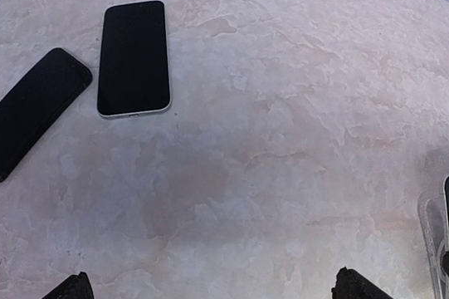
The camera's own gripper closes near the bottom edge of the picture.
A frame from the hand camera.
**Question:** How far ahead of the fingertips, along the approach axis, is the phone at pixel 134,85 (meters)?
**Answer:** around 0.203 meters

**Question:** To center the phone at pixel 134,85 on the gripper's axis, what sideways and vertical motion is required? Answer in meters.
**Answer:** left by 0.069 meters, up by 0.023 meters

